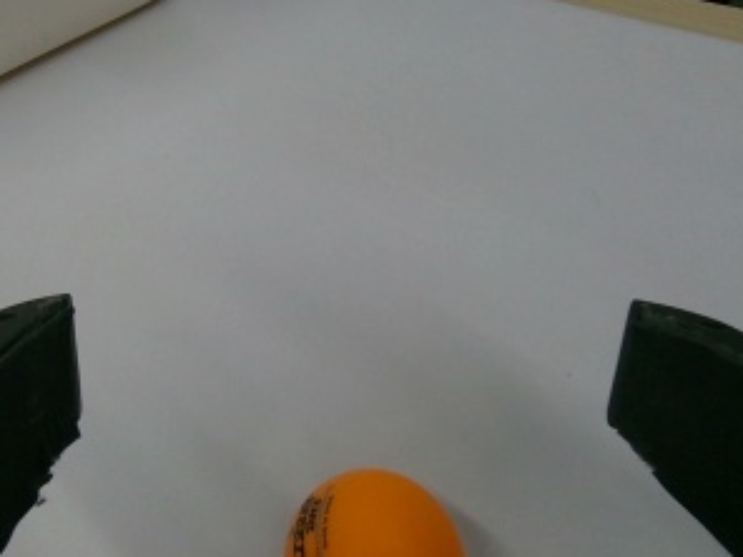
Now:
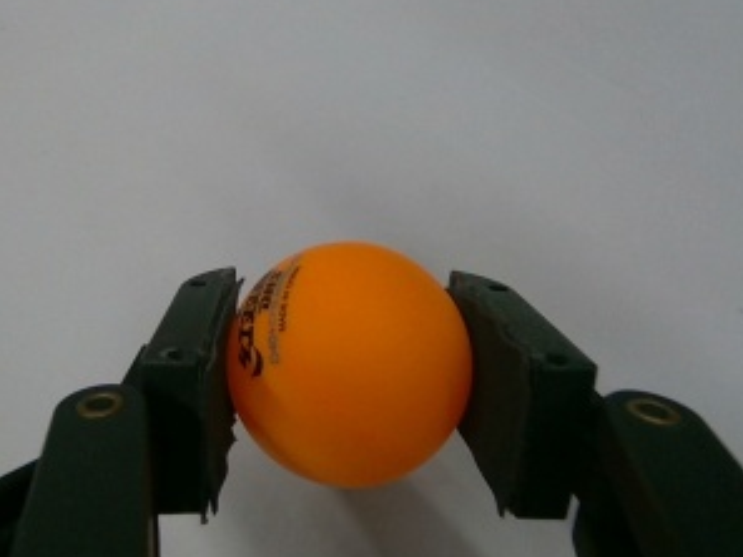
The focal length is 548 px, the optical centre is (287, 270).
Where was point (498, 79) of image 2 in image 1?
[360, 206]
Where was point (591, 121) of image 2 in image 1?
[436, 233]
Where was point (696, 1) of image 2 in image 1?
[506, 131]
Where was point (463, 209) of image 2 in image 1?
[339, 317]
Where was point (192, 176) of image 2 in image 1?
[107, 317]
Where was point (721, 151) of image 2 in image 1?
[539, 245]
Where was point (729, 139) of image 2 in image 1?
[543, 235]
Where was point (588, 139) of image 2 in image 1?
[436, 247]
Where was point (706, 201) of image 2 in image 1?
[532, 287]
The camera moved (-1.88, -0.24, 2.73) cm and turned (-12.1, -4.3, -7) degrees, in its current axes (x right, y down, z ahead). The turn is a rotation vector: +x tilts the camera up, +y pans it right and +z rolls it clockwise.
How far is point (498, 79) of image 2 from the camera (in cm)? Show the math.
Same point in image 1: (360, 206)
Lens distortion: small
Without the rotation = (360, 206) rotated by (12.1, 4.3, 7) degrees = (422, 95)
Parallax in x = 422 − 498 = -76 px
Pixels from centre = 422 − 287 = 135 px
Depth = (focal length × move right − pixels from centre × move ahead) / parallax = (548 × (-1.88) − 135 × 2.73) / (-76) = (-1030.24 − 368.55) / (-76) = -1398.79 / (-76) = 18.4 cm
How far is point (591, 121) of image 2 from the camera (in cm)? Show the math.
Same point in image 1: (436, 233)
Lens distortion: small
Without the rotation = (436, 233) rotated by (12.1, 4.3, 7) degrees = (498, 134)
Parallax in x = 498 − 591 = -93 px
Pixels from centre = 498 − 287 = 211 px
Depth = (focal length × move right − pixels from centre × move ahead) / parallax = (548 × (-1.88) − 211 × 2.73) / (-93) = (-1030.24 − 576.03) / (-93) = -1606.27 / (-93) = 17.3 cm
